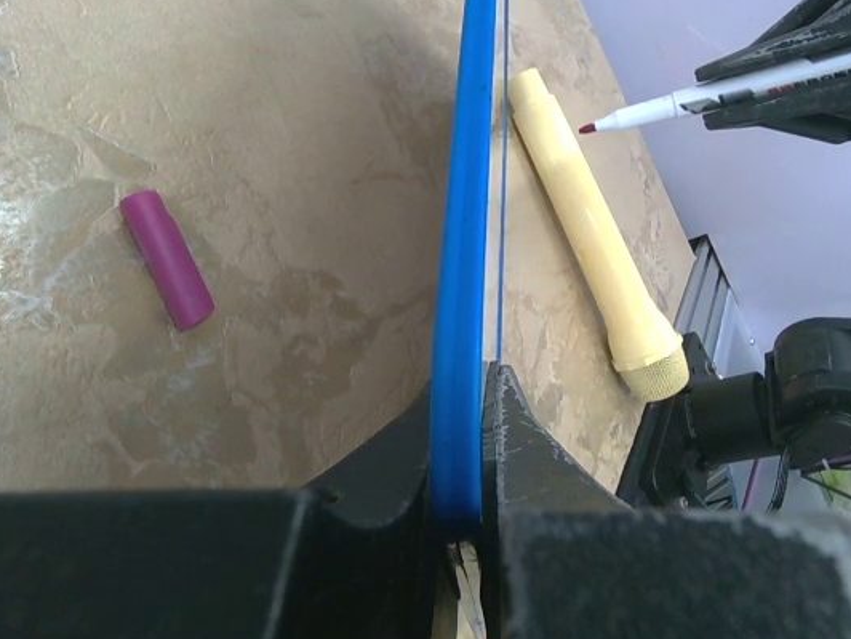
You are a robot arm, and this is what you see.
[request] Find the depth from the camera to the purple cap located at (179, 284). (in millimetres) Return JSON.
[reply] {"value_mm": 182}
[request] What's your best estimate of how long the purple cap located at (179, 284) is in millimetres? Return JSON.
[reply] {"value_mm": 42}
